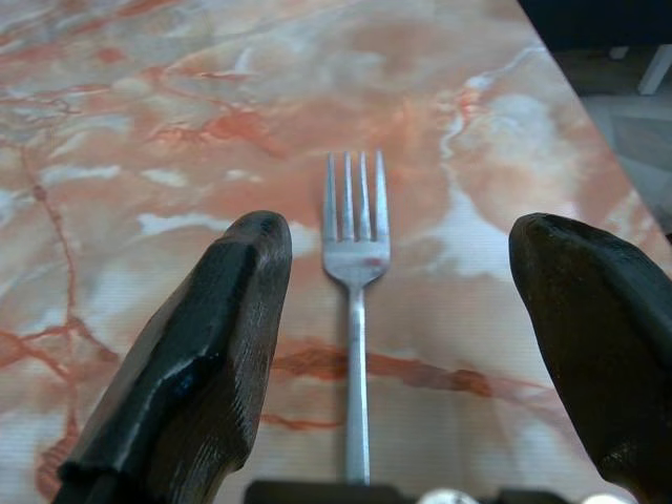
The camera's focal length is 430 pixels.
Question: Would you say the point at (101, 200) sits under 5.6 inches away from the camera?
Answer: No.

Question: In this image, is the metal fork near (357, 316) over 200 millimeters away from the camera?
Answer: No.

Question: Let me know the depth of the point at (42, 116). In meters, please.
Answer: 0.227 meters.

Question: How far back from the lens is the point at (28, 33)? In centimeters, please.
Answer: 29.9 centimeters.

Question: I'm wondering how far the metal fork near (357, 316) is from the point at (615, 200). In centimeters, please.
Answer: 11.1 centimeters.

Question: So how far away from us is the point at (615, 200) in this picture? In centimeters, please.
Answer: 16.1 centimeters.

